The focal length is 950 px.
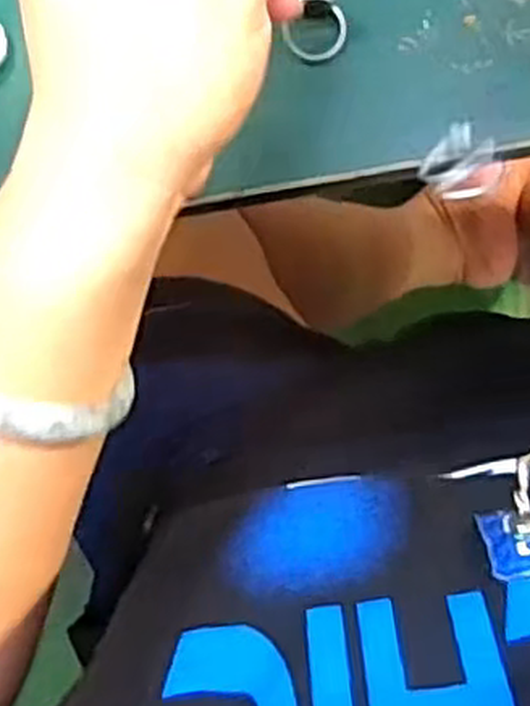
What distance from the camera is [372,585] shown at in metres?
0.211

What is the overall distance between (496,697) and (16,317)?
5.47 inches

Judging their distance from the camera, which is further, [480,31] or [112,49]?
[480,31]

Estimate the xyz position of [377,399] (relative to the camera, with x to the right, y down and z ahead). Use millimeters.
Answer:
(52, 21, 443)

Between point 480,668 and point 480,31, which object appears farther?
point 480,31

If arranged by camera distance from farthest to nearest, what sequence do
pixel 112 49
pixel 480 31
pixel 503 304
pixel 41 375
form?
pixel 503 304, pixel 480 31, pixel 41 375, pixel 112 49

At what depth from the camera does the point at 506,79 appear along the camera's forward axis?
0.315 metres

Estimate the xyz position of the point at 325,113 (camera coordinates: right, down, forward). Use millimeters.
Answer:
(21, -85, 331)

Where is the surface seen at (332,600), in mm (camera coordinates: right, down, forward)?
(14, 52, 209)

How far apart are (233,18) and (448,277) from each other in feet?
2.075

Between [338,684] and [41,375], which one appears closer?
[338,684]

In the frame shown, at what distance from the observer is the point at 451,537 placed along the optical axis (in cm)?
22.2

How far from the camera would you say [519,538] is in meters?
0.214

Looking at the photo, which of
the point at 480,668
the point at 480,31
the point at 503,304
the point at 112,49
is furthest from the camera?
the point at 503,304

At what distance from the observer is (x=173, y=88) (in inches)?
8.45

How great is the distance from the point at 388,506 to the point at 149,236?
0.297ft

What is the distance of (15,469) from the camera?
10.30 inches

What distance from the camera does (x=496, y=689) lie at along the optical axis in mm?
184

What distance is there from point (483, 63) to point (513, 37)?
1.3 centimetres

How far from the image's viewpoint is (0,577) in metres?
0.268

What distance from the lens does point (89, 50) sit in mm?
215

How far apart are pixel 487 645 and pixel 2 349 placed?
132mm

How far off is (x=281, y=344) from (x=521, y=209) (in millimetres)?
486
